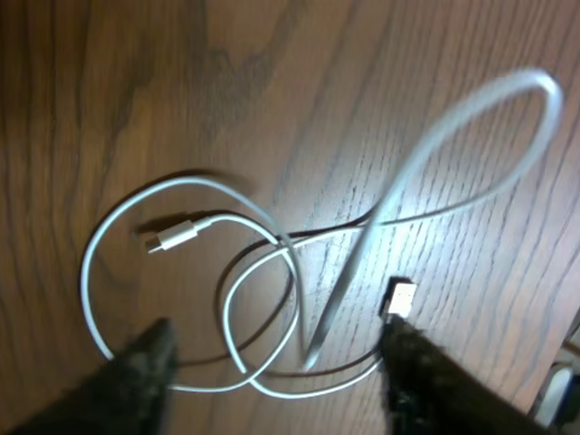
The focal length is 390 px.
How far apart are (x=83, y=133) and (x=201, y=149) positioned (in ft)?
0.162

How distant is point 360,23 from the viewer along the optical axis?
169mm

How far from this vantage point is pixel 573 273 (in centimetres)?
24.4

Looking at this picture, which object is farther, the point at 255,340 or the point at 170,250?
the point at 255,340

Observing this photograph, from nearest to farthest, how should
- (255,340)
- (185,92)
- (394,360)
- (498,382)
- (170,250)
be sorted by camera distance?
(394,360) < (185,92) < (170,250) < (255,340) < (498,382)

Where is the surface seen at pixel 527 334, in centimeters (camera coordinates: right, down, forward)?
(15.0, 7.4, 25.4)

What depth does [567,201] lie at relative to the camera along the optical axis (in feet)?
0.735

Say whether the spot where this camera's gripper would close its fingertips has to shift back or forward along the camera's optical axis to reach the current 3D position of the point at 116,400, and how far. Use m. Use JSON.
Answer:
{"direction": "back", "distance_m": 0.030}

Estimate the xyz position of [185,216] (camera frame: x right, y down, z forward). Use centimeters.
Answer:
(-4.9, 0.0, 18.2)

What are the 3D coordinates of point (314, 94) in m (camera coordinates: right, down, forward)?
(0.011, -0.055, 0.175)

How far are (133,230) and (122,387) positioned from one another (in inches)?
4.82

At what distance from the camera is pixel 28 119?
0.155 meters

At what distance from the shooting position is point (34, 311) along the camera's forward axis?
18.2 centimetres

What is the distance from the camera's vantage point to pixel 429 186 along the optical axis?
0.666 ft

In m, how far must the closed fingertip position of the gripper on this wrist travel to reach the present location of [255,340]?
0.123

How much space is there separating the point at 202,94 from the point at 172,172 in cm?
3.7

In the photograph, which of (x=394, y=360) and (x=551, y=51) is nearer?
(x=394, y=360)

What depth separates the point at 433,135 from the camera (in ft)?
0.636

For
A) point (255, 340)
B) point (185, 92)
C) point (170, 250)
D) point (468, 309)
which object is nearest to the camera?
point (185, 92)

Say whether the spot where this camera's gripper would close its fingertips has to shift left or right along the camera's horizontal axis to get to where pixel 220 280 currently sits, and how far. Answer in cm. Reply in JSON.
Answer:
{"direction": "left", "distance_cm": 3.0}

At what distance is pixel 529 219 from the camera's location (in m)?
0.223

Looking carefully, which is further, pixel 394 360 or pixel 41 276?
pixel 41 276

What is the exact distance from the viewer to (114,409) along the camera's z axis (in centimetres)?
6.3

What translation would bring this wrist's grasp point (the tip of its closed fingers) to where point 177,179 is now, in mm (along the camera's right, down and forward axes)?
(-46, -52, 80)

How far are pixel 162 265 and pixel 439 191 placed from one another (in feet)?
0.473

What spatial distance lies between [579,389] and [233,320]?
1.851 metres

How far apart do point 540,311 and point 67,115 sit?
11.12 inches
